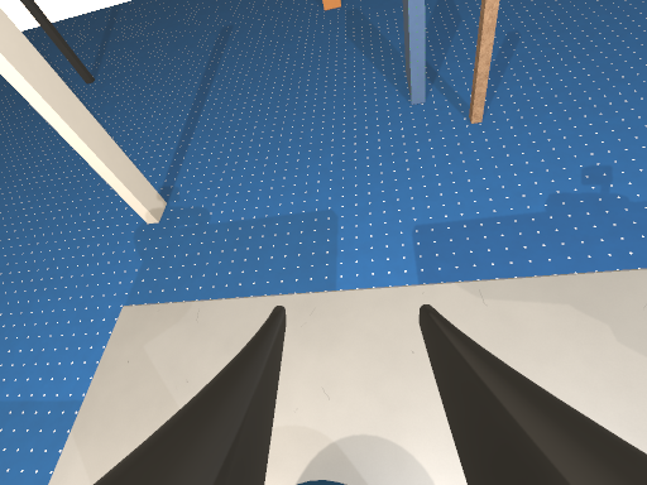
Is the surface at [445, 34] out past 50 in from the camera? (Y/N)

Y

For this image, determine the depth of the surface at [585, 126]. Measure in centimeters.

Looks like 133.8 cm.

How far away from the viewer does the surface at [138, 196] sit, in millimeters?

I'd estimate 1461 mm.

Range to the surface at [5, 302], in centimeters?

Its depth is about 149.6 cm.

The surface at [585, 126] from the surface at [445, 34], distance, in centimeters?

The distance is about 101.3 cm.

